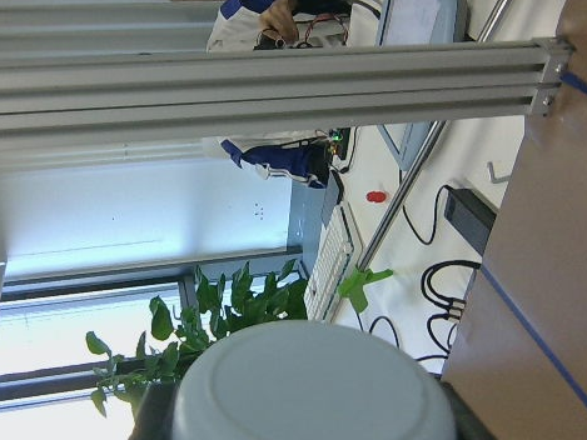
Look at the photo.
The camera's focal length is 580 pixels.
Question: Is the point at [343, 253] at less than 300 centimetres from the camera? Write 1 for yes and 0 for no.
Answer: 1

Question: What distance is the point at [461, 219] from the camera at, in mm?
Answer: The depth is 807 millimetres.

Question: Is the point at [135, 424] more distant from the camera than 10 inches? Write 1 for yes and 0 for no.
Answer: 0

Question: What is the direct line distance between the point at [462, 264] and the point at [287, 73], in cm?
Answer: Looks like 42.1 centimetres.

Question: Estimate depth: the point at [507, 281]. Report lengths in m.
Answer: 0.644 metres, roughly.

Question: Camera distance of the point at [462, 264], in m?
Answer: 0.768 metres from the camera.

